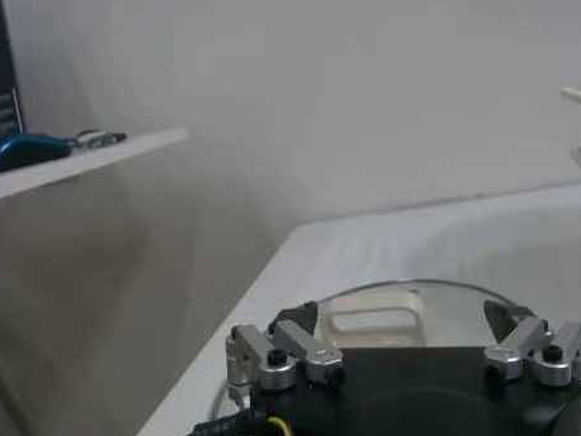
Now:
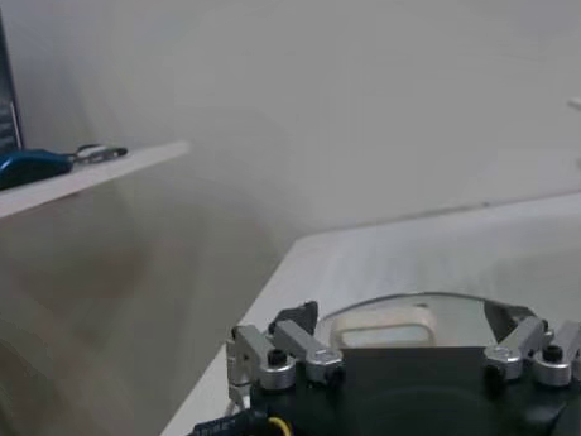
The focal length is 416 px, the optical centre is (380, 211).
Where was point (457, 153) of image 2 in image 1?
[455, 143]
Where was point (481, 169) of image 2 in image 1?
[479, 160]
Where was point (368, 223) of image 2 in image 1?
[365, 212]
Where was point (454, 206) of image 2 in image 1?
[451, 196]
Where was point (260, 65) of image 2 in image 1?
[260, 52]
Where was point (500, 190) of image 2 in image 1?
[498, 181]
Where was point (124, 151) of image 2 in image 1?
[123, 136]
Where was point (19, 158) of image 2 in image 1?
[18, 141]
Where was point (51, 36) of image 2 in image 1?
[51, 20]
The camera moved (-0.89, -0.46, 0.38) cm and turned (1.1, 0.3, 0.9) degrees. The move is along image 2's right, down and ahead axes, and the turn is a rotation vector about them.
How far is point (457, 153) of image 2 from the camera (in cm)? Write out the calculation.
Match in image 1: (455, 143)
Lens distortion: small
Without the rotation = (455, 143) rotated by (-1.1, -0.3, -0.9) degrees = (452, 150)
Shift in x = 452 - 457 = -5 px, too small to triangulate
Estimated depth ≈ 68.7 cm
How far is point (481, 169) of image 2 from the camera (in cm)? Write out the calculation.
Match in image 1: (479, 160)
Lens distortion: small
Without the rotation = (479, 160) rotated by (-1.1, -0.3, -0.9) degrees = (476, 167)
Shift in x = 476 - 481 = -5 px, too small to triangulate
Estimated depth ≈ 69.2 cm
